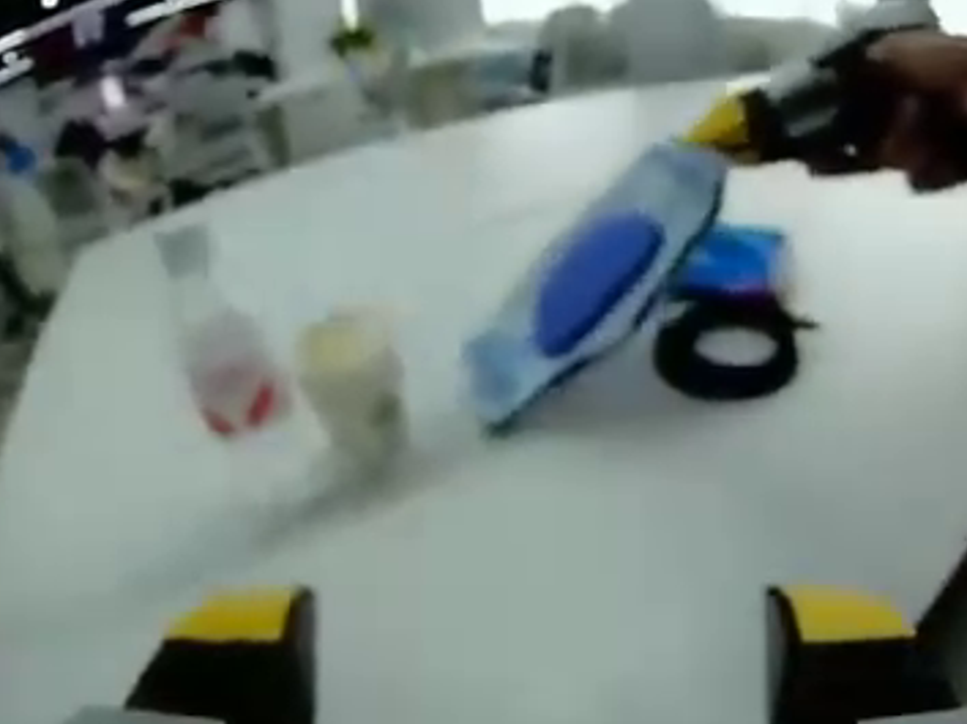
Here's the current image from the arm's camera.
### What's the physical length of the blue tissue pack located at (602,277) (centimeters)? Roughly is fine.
22

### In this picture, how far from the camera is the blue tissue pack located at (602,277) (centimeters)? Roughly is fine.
34

